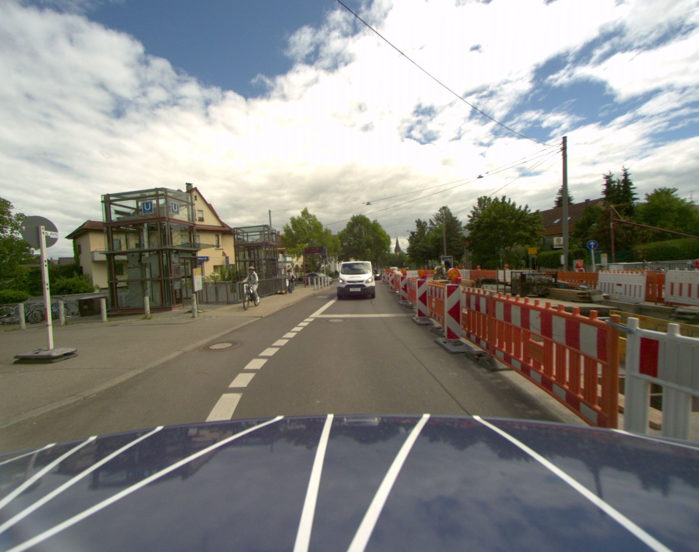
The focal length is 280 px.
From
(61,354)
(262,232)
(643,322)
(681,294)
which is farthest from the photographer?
(262,232)

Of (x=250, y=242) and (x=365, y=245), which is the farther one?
(x=365, y=245)

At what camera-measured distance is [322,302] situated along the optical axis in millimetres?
14493

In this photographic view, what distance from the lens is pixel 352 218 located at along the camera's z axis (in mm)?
49626

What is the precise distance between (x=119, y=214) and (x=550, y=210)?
210 feet

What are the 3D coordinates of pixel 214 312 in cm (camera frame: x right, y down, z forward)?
(-549, 145, 1105)

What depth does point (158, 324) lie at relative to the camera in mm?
8923

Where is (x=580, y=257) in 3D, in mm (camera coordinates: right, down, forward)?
(19453, -1611, 25606)

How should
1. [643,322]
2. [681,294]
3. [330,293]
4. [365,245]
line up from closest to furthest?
[643,322]
[681,294]
[330,293]
[365,245]

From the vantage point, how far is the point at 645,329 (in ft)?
24.0

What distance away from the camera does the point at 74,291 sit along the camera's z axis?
24.4 meters

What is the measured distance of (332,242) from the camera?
1691 inches

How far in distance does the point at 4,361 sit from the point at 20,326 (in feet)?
21.6

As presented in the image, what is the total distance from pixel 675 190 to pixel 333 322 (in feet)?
202

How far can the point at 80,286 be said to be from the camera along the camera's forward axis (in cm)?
2475

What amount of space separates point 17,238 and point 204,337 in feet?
12.9

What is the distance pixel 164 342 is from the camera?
6.57 meters

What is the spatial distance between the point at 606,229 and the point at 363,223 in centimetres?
3037

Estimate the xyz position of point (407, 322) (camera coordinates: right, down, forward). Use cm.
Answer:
(171, 140, 883)

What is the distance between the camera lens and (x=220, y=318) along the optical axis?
981 centimetres

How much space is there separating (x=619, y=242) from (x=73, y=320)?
122 feet

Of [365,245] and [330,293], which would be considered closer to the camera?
[330,293]
